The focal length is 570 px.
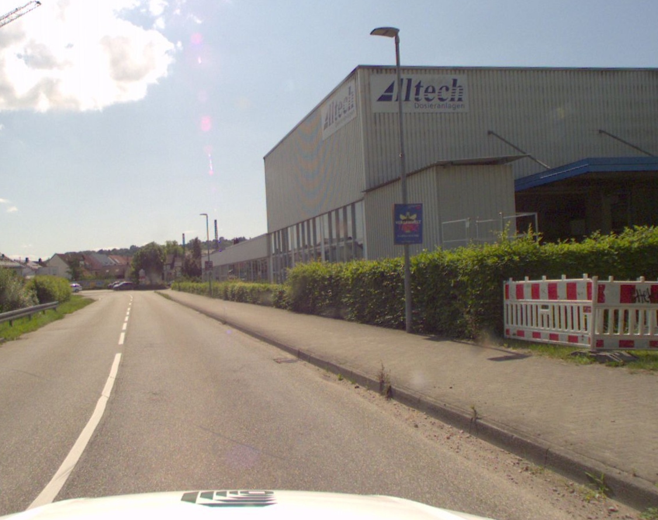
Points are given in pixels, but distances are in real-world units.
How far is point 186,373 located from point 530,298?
566 centimetres

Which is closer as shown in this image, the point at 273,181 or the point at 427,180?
the point at 427,180

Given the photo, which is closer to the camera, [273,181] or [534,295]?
[534,295]

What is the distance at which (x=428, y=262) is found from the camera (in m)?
12.6

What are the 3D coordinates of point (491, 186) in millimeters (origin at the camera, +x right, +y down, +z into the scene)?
(4570, -2138, 18218)

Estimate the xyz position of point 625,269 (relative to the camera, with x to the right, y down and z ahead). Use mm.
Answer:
(4820, 181, 10744)

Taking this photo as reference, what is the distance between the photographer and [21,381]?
8402mm

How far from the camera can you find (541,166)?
82.0 feet

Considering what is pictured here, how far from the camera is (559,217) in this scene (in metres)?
43.0

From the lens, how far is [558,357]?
8.67 m

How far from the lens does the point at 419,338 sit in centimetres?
1154

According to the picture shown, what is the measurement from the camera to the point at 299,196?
30.8 metres

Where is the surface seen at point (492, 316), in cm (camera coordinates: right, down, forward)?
(275, 100, 1076)

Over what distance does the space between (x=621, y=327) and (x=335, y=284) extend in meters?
8.36

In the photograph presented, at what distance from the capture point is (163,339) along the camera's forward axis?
14351 millimetres

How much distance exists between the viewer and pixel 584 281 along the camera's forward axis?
10.7 meters

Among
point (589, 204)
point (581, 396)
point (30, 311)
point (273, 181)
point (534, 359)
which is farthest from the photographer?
point (273, 181)

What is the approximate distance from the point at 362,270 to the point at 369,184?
7.53m

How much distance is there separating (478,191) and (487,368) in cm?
1073

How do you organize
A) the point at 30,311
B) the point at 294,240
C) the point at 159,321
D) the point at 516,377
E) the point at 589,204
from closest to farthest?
the point at 516,377 → the point at 159,321 → the point at 30,311 → the point at 589,204 → the point at 294,240

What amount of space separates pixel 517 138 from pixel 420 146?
13.7ft

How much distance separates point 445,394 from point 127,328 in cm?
1406

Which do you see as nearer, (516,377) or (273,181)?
(516,377)
